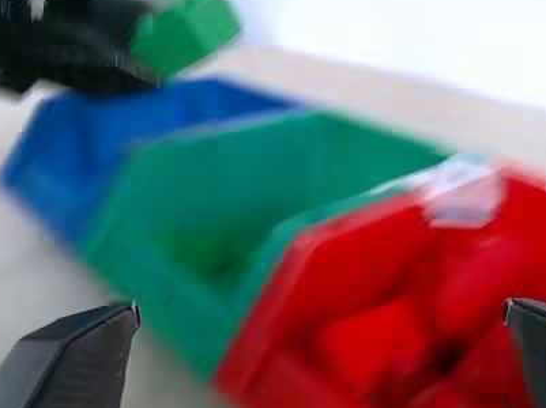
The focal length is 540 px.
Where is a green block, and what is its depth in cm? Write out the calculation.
Pixel: (198, 22)
Opposite edges: (135, 57), (231, 5)
Size in the image = √((231 - 135)² + (57 - 5)²) = 109 px
Real size ≈ 4.6 cm
Depth = focal length × real size / size in the image = 540 × 4.6 / 109 = 22.8 cm
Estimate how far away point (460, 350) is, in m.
0.223
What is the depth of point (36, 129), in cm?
34.2
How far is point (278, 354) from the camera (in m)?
0.199
